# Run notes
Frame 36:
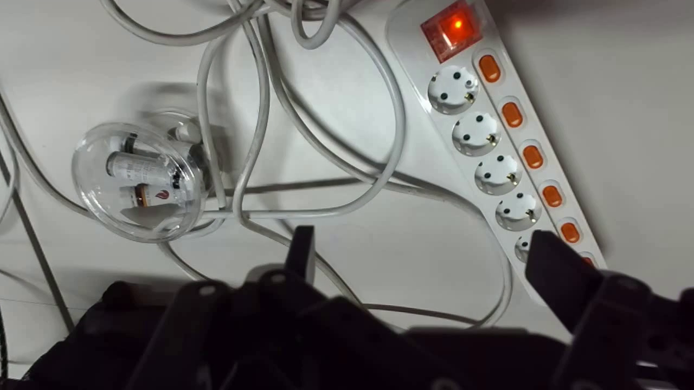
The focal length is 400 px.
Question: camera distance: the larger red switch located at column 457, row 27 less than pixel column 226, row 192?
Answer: Yes

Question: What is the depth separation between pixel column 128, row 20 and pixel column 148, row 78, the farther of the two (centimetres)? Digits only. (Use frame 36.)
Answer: 9.2

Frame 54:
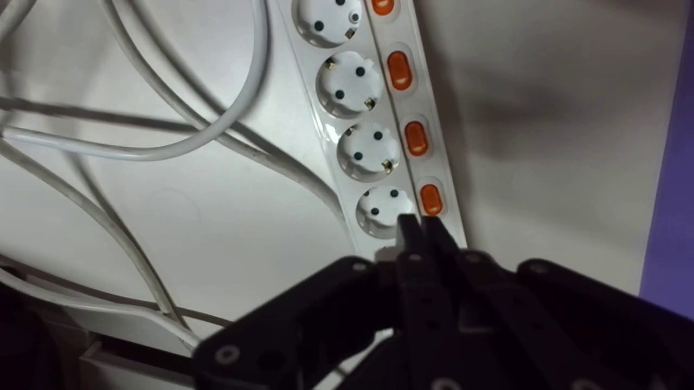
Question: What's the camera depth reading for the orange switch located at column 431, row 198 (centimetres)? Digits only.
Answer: 25.8

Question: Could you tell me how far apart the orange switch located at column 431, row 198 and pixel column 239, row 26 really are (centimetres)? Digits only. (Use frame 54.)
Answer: 16.9

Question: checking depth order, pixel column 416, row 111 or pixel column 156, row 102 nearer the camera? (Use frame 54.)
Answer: pixel column 416, row 111

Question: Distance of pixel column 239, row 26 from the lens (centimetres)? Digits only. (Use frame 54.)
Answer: 26.1

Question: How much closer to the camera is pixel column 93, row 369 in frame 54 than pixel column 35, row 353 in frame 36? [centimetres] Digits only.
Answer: 22.1

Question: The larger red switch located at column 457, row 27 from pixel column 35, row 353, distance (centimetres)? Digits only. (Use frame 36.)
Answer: 73.3

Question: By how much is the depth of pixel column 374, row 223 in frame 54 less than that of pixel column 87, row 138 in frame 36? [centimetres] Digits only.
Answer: 7.1

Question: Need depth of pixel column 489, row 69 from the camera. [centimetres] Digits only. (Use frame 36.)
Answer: 30.4

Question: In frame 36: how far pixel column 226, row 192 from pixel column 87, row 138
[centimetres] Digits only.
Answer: 13.5

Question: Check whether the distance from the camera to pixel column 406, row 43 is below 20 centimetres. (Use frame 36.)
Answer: No

